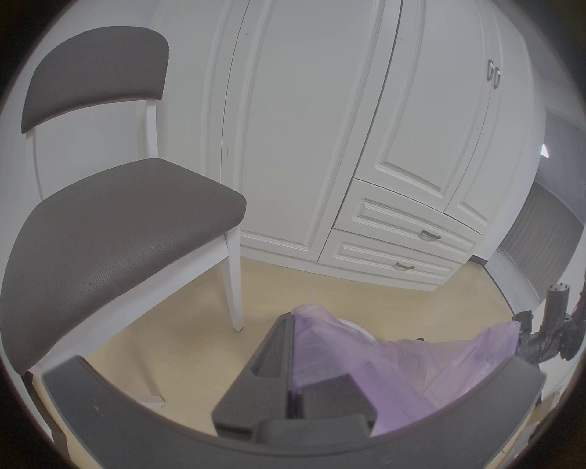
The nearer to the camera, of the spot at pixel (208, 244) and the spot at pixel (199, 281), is the spot at pixel (208, 244).
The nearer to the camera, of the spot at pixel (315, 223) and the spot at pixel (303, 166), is the spot at pixel (303, 166).
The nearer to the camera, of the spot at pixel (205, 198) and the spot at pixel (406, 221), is the spot at pixel (205, 198).
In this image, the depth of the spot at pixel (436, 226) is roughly 18.8 inches.
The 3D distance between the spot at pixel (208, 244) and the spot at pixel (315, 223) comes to 15.7 inches.
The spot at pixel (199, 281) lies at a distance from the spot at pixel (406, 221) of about 31.3 inches.
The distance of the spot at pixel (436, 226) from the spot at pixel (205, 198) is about 28.5 inches.
